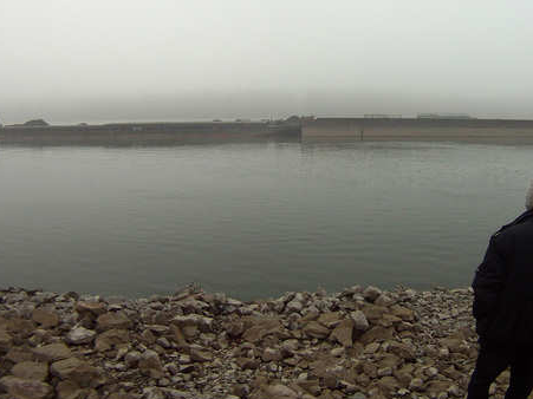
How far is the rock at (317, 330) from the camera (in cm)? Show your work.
Edge pixels: (304, 327), (329, 334)
Actual size ≈ 25.1 cm
Size in pixels = √((329 − 304)² + (334 − 327)²) = 26 px
Focal length ≈ 460 px
Distance from the camera = focal length × actual size / size in pixels = 460 × 25.1 / 26 = 444.1 cm
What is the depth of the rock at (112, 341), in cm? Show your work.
Edge pixels: (94, 344), (130, 335)
Actual size ≈ 31.4 cm
Size in pixels = √((130 − 94)² + (344 − 335)²) = 37 px
Distance from the camera = focal length × actual size / size in pixels = 460 × 31.4 / 37 = 390.4 cm
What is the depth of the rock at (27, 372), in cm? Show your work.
Edge pixels: (11, 368), (48, 373)
Actual size ≈ 27.0 cm
Size in pixels = √((48 − 11)² + (373 − 368)²) = 37 px
Distance from the camera = focal length × actual size / size in pixels = 460 × 27.0 / 37 = 335.7 cm
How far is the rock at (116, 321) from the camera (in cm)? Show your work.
Edge pixels: (95, 326), (132, 323)
Actual size ≈ 34.5 cm
Size in pixels = √((132 − 95)² + (326 − 323)²) = 37 px
Distance from the camera = focal length × actual size / size in pixels = 460 × 34.5 / 37 = 428.9 cm
